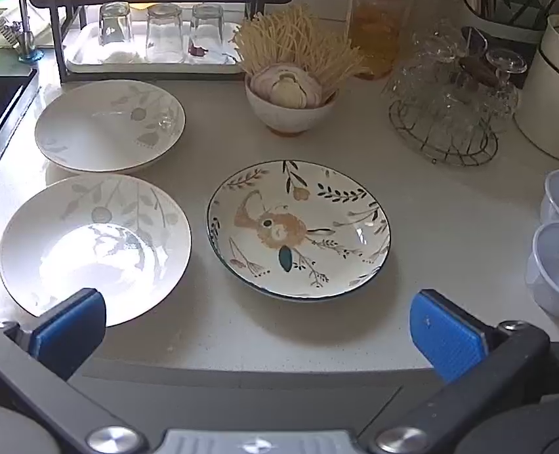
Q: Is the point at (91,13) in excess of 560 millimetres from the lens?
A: yes
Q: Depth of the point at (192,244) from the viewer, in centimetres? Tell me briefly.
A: The range from the camera to the point at (192,244) is 44.2 centimetres.
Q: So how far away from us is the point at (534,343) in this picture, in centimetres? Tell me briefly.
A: The depth of the point at (534,343) is 9.0 centimetres.
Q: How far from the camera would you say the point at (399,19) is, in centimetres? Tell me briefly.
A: In camera coordinates, the point at (399,19) has a depth of 69.6 centimetres.
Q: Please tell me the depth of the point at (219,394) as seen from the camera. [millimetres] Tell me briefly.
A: Along the camera's viewing axis, the point at (219,394) is 419 millimetres out.
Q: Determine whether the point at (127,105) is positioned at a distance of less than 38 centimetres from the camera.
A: no
